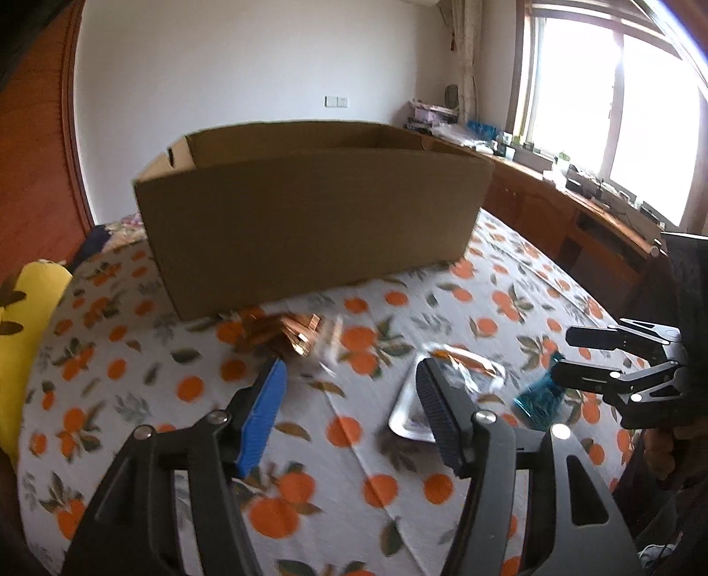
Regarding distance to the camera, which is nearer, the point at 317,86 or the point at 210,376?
the point at 210,376

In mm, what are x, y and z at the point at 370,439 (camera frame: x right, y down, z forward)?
(11, 85, 142)

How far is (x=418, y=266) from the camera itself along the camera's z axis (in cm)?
27.3

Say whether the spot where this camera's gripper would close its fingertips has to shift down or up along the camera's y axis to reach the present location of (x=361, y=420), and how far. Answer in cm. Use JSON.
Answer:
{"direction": "down", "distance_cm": 4.1}

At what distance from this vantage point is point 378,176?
18.1cm

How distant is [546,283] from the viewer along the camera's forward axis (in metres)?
0.287

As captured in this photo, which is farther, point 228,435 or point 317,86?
point 317,86

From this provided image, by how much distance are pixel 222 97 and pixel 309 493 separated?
1984mm

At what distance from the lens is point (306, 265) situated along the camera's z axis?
210 millimetres

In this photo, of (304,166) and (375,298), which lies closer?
(304,166)

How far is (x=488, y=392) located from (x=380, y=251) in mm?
145

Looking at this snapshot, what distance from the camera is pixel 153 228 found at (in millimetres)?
134

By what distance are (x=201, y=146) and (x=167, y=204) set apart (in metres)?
0.229

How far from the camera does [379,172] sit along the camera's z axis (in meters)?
0.179

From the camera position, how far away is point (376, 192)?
19.0 centimetres

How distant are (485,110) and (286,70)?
1.447 meters

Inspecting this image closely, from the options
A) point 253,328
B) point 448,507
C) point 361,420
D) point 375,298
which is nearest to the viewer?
point 448,507

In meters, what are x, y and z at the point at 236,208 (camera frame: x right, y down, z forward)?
(-0.072, -0.053, 0.153)

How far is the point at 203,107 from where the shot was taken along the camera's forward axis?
126.0cm

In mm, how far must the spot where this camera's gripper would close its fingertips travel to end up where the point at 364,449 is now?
55

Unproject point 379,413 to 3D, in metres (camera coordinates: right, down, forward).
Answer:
(0.017, 0.074, 0.156)

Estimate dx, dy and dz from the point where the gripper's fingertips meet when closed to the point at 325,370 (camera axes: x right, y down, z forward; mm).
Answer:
(-18, 17, 46)

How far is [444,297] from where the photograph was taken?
0.246 m

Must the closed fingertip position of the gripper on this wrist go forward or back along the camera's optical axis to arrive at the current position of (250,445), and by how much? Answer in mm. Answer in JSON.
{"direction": "back", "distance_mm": 63}

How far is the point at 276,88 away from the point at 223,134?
163.8 cm

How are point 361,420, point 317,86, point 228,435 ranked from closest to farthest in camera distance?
point 228,435
point 361,420
point 317,86

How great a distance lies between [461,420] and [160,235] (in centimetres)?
18.5
